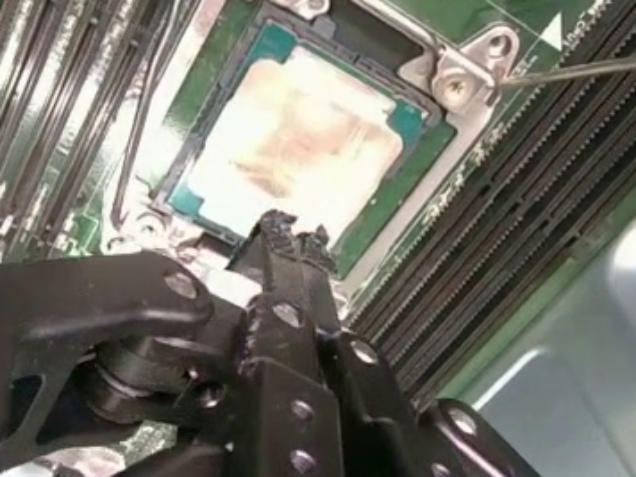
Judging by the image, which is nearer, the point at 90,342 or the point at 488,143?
the point at 90,342

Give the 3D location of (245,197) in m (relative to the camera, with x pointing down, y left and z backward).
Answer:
(-0.010, 0.019, -0.182)

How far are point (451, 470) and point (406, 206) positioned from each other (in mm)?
106

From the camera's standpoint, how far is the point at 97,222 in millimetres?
190

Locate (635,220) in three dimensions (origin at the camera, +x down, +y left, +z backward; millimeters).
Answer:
(-4, -85, -204)

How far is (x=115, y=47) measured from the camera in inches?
6.57

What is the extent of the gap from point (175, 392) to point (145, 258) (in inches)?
0.87

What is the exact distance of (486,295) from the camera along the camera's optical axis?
0.690ft

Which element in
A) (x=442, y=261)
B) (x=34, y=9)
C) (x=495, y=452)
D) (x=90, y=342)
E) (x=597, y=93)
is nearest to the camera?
(x=90, y=342)

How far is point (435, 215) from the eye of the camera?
7.81 inches

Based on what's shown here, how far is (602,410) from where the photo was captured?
184 millimetres

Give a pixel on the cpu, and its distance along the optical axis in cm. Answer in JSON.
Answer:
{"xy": [288, 152], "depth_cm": 17.7}

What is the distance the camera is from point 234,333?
0.118 m

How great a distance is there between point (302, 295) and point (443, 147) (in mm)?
69

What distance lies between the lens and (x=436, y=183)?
0.634ft

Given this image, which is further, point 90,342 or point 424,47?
point 424,47

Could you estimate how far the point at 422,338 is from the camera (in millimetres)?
216

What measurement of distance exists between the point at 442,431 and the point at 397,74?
93 mm
